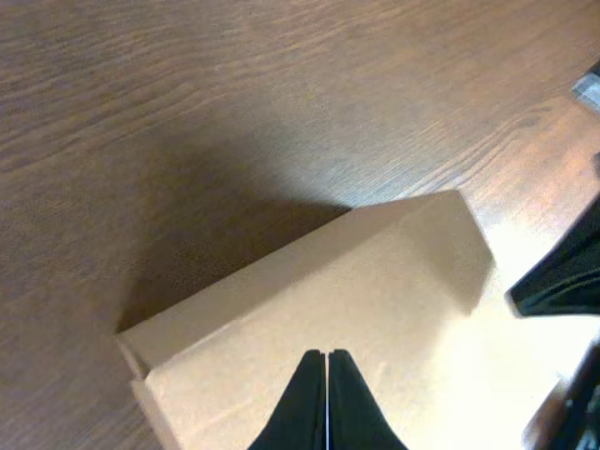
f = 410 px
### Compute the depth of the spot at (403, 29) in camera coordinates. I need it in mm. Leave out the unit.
370

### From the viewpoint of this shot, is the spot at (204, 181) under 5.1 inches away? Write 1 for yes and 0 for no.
0

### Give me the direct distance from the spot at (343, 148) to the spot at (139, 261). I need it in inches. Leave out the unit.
6.8

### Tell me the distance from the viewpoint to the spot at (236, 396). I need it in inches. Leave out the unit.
6.4

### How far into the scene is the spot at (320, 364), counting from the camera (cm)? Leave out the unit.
8.4

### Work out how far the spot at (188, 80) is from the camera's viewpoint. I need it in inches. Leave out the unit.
10.6

